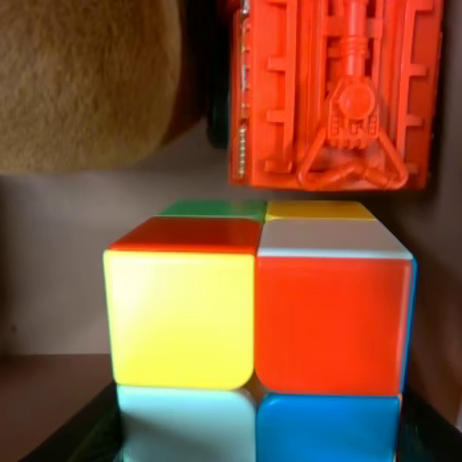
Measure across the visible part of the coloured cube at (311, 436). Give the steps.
Actual span ≈ 2.5 cm
Edge pixels: (256, 436), (396, 436)
Span in pixels = 396 - 256 = 140 px
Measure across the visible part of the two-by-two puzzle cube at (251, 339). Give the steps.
Actual span ≈ 4.9 cm
Edge pixels: (110, 339), (406, 339)
Span in pixels = 406 - 110 = 296 px
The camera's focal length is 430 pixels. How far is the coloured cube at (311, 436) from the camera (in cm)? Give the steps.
Distance = focal length × actual span / span in pixels = 430 × 2.5 / 140 = 7.7 cm
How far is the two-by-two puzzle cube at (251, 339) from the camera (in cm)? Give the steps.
Distance = focal length × actual span / span in pixels = 430 × 4.9 / 296 = 7.1 cm
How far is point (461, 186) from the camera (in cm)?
10.2
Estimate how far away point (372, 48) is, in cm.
9.7
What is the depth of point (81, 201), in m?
0.16
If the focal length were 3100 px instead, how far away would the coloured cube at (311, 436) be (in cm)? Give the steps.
Distance = focal length × actual span / span in pixels = 3100 × 2.5 / 140 = 55.4 cm
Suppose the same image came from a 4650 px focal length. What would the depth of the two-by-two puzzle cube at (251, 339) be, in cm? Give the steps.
Distance = focal length × actual span / span in pixels = 4650 × 4.9 / 296 = 77.0 cm
